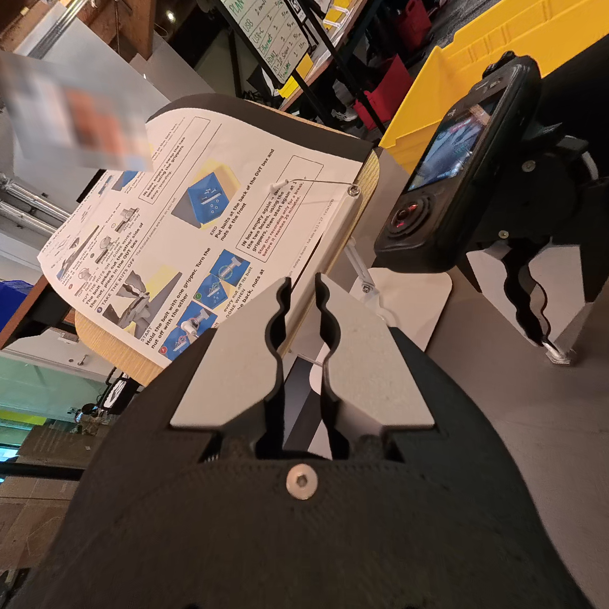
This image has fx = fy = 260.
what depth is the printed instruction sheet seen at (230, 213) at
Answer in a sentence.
From the lens, the printed instruction sheet seen at (230, 213) is about 28.2 cm away.
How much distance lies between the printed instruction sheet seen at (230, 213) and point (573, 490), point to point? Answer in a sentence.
Point (573, 490) lies at a distance from the printed instruction sheet seen at (230, 213) of about 37.3 cm.
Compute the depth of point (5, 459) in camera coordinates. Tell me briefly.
Point (5, 459) has a depth from the camera of 344.8 cm.
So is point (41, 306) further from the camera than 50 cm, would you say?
Yes
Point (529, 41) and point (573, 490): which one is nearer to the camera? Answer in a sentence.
Of point (573, 490) and point (529, 41), the one nearer the lens is point (573, 490).
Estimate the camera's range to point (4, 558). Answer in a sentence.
Seen from the camera, point (4, 558) lies at a depth of 201.7 cm.
